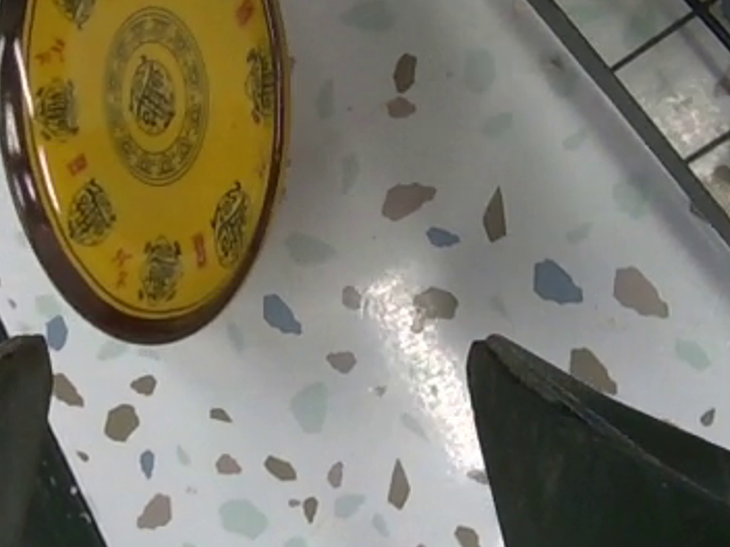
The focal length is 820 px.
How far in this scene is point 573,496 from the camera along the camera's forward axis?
108 millimetres

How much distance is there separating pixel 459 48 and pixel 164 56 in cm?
10.9

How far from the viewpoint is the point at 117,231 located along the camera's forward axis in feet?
0.874

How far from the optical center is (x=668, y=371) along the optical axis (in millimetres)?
283

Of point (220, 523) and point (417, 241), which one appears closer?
point (417, 241)

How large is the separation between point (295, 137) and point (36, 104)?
0.319 feet

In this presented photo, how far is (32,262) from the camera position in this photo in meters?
0.351

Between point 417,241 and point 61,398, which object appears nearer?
point 417,241

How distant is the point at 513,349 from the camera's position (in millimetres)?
140

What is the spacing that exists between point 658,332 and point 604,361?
0.064 feet

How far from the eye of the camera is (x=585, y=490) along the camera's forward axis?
0.104 m

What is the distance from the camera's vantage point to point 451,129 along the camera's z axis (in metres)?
0.298

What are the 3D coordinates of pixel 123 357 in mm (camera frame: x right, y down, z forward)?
(-104, 36, 341)

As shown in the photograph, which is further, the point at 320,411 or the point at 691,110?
the point at 320,411

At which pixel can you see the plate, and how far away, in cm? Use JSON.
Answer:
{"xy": [144, 88], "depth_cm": 25.1}

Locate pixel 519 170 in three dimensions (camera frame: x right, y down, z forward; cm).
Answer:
(5.3, -3.6, 29.2)

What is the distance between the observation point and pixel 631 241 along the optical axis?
28.4 cm

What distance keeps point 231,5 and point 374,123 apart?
97mm
